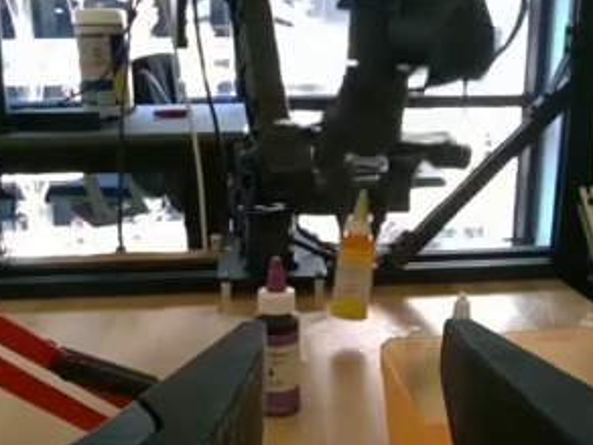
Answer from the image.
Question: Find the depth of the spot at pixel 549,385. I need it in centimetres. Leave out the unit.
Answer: 7.9

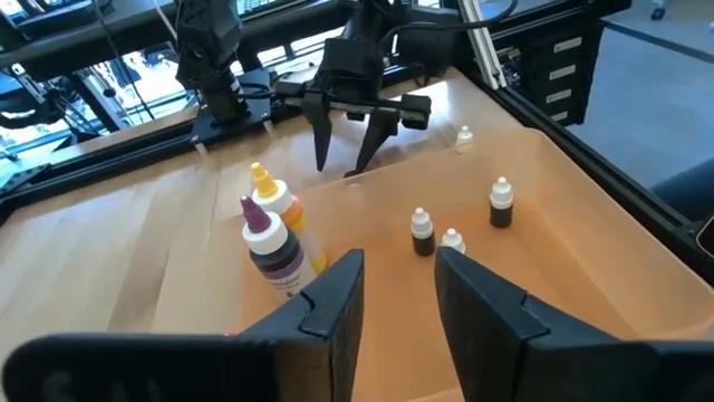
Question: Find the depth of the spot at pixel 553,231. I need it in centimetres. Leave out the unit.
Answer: 30.1

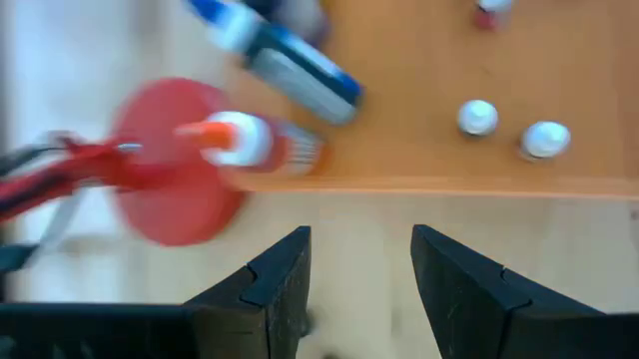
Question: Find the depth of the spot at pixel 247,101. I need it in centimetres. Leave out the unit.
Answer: 27.4

